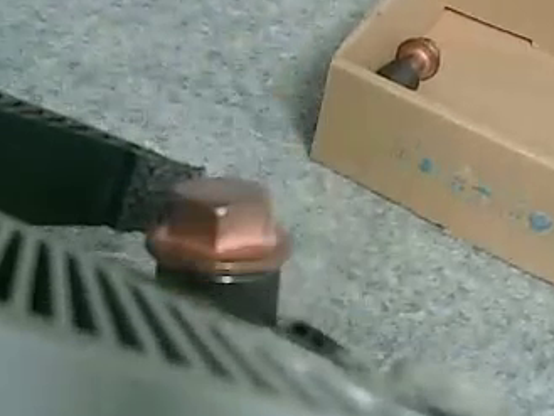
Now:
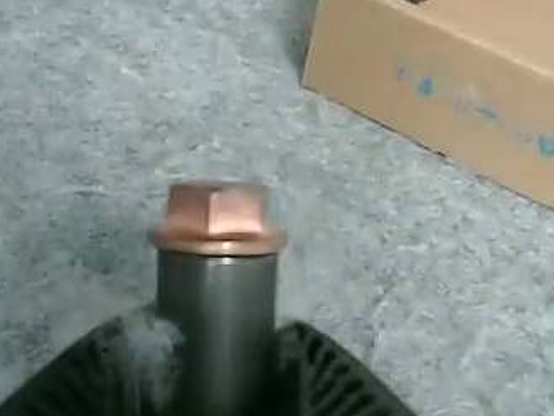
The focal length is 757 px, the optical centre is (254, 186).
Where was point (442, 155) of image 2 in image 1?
[440, 227]
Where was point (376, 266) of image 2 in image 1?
[377, 333]
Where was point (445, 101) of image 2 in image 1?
[442, 179]
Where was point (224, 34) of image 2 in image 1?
[239, 109]
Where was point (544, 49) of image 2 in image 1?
[537, 126]
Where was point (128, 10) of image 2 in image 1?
[151, 86]
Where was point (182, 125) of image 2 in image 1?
hidden
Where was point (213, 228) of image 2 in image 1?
moved
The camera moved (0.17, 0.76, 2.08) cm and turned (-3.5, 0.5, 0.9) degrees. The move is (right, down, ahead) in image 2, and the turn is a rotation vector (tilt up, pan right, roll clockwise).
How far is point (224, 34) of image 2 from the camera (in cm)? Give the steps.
Same point in image 1: (239, 109)
Lens distortion: small
Corrected for the turn = (239, 109) rotated by (3.5, -0.5, -0.9) degrees = (231, 62)
Shift in y = 62 - 34 = 28 px
Pixels from centre = 62 - 186 = -124 px
Depth = (focal length * move down - pixels from centre * move ahead) / shift = (757 * 0.76 - (-124) * 2.08) / 28 = (575.32 - (-257.92)) / 28 = 833.24 / 28 = 29.8 cm
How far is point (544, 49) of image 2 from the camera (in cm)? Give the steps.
Same point in image 1: (537, 126)
Lens distortion: small
Corrected for the turn = (537, 126) rotated by (3.5, -0.5, -0.9) degrees = (530, 75)
Shift in y = 75 - 49 = 26 px
Pixels from centre = 75 - 186 = -111 px
Depth = (focal length * move down - pixels from centre * move ahead) / shift = (757 * 0.76 - (-111) * 2.08) / 26 = (575.32 - (-230.88)) / 26 = 806.2 / 26 = 31.0 cm
